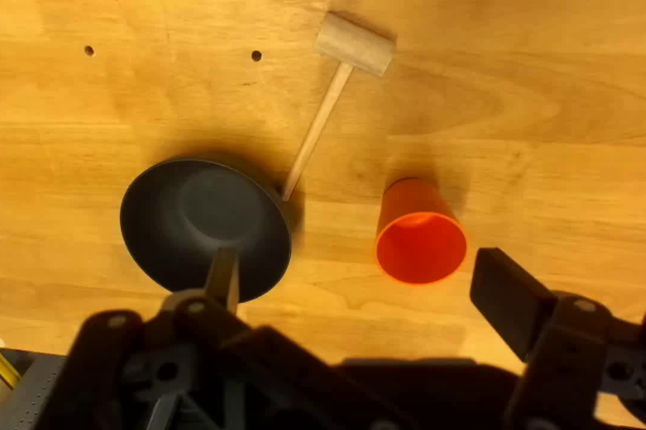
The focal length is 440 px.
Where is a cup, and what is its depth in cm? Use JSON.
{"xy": [419, 233], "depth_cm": 43.3}
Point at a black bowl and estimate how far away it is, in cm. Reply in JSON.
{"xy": [201, 206], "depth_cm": 48.2}
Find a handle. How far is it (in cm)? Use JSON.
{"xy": [344, 69], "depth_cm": 36.9}
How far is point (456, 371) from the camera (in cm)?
9.4
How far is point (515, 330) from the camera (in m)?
0.13
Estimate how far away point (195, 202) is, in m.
0.48
